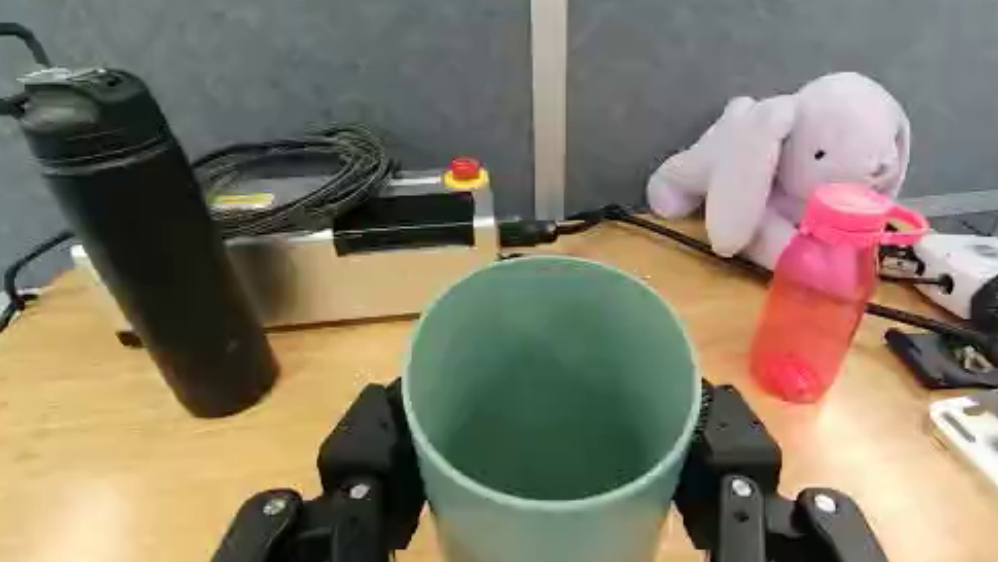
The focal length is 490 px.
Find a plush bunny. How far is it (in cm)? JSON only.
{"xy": [756, 165], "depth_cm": 47.0}
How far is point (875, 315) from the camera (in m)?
0.465
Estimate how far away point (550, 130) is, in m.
0.646
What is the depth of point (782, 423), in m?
0.390
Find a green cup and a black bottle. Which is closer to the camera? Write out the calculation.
Green cup: at (550, 377), depth ≈ 17.0 cm
Black bottle: at (116, 169), depth ≈ 28.6 cm
Depths: 17.0 < 28.6
Closer to the camera: green cup
